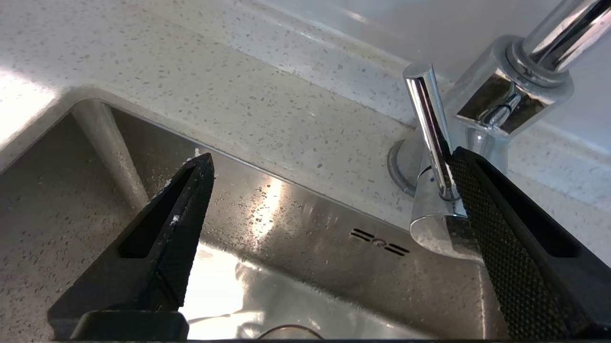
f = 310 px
The direct distance between the spot at pixel (258, 136) and the thin lever near (429, 124) works out to 0.141m.
Seen from the camera, the thin lever near (429, 124) lies at a depth of 0.117m.
Judging by eye, the spot at pixel (258, 136) is 0.231m from the camera.
The camera is separated from the spot at pixel (348, 182) by 0.231m.
For the spot at pixel (594, 93) versus the spot at pixel (147, 267), the deeper object is the spot at pixel (594, 93).
Measured point to point, the spot at pixel (348, 182) and the spot at pixel (594, 93) are 0.173m apart.
The photo places the spot at pixel (406, 180) at a depth of 0.235m.
